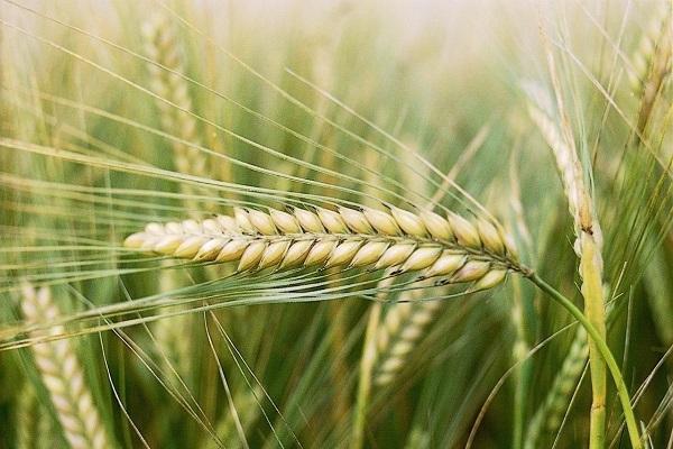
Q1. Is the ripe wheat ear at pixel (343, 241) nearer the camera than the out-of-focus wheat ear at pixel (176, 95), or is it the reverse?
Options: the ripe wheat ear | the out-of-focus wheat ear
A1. the ripe wheat ear

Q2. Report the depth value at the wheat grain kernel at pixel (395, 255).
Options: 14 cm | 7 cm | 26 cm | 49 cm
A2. 26 cm

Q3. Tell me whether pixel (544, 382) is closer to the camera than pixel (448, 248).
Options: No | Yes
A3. No

